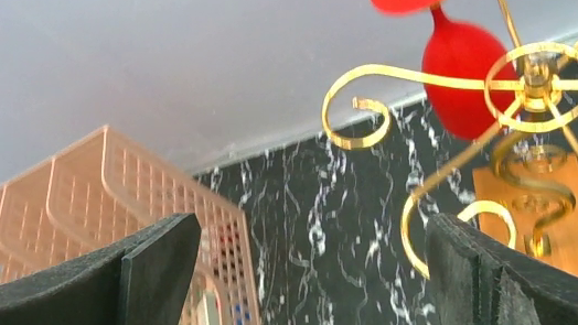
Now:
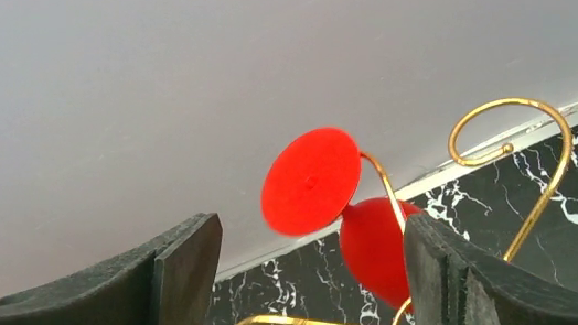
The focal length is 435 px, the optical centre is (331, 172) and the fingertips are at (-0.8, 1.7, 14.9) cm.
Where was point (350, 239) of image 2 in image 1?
[439, 50]
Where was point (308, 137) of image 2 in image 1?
out of view
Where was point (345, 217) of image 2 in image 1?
[437, 28]
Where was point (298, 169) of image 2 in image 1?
out of view
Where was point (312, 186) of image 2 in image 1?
out of view
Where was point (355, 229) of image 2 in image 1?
[446, 42]
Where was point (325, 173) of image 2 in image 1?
out of view
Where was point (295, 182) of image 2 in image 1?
out of view
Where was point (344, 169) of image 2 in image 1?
out of view
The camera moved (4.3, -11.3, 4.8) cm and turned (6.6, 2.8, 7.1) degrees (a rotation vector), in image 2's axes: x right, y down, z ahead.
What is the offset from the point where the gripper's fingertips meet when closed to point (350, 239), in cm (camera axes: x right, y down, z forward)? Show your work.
Same point in image 1: (439, 50)
Lens distortion: small
Corrected for the turn = (439, 50) rotated by (-6.6, -2.8, -7.1) degrees = (402, 93)
Shift in y = 93 - 239 = -146 px
Pixels from centre = 93 - 172 = -79 px
Depth = (focal length * move down - pixels from centre * move ahead) / shift = (435 * (-11.3) - (-79) * 4.8) / (-146) = (-4915.5 - (-379.2)) / (-146) = -4536.3 / (-146) = 31.1 cm
Right of the camera = (x - centre x) * depth / focal length = (350 - 331) * 31.1 / 435 = 1.4 cm
Down from the camera = (y - centre y) * depth / focal length = (239 - 172) * 31.1 / 435 = 4.8 cm
Offset = (right, down, depth) - fingertips = (1.4, 4.8, 31.1) - (-0.8, 1.7, 14.9) = (2.2, 3.1, 16.2) cm
Between the fingers? no
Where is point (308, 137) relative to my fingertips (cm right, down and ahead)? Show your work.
Same point in image 1: out of view, so can't triangulate
Estimated depth ≈ 28.9 cm
Right of the camera = (x - centre x) * depth / focal length = (308 - 331) * 28.9 / 435 = -1.5 cm
Down from the camera = (y - centre y) * depth / focal length = (137 - 172) * 28.9 / 435 = -2.3 cm
Offset = (right, down, depth) - fingertips = (-1.5, -2.3, 28.9) - (-0.8, 1.7, 14.9) = (-0.7, -4.0, 14.0) cm
Between the fingers? no
